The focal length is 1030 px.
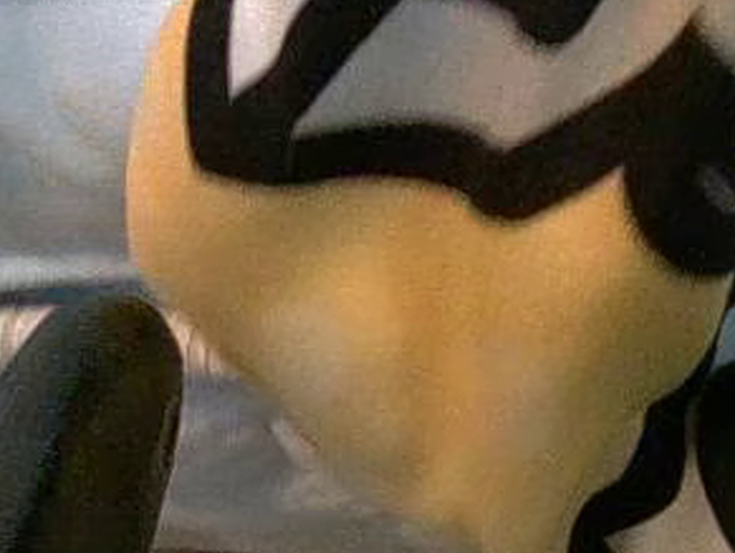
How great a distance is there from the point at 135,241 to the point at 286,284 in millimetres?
14

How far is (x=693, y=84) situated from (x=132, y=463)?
5.6cm

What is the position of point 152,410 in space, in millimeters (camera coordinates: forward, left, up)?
(98, 21, -13)

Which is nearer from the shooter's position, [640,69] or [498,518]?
[640,69]

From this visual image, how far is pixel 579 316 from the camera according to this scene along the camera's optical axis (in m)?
0.08

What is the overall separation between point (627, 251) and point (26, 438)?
0.153ft

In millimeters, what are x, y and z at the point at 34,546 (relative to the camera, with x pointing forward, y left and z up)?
(64, 21, -17)

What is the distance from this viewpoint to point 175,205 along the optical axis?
0.09 metres

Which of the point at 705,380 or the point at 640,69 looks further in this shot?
the point at 705,380

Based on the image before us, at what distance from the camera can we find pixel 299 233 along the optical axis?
87 millimetres

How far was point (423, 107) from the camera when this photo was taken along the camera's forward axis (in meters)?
0.08

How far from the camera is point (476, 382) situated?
92 millimetres

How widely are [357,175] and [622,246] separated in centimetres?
2.2

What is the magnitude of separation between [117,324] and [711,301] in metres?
0.05

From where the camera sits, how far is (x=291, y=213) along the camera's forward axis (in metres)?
0.09

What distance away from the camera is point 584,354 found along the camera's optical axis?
84mm

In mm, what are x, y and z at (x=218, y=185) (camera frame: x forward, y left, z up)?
(87, 13, 8)

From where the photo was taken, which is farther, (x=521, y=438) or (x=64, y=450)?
(x=521, y=438)

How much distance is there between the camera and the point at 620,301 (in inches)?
3.15

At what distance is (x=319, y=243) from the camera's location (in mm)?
88
